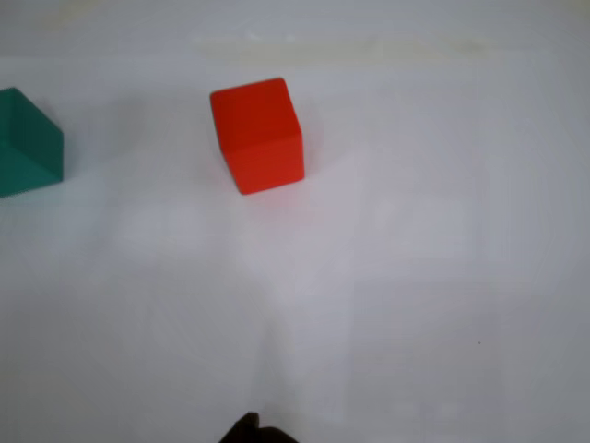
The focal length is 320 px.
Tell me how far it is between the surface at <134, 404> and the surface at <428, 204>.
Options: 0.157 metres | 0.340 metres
0.157 metres
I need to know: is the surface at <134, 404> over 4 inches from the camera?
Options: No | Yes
Yes
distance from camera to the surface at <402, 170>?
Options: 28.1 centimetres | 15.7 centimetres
15.7 centimetres
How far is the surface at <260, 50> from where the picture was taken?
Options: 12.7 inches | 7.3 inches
7.3 inches
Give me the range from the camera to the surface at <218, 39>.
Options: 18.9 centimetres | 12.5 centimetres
18.9 centimetres
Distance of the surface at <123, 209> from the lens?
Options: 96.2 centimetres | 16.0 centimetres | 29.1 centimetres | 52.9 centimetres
16.0 centimetres
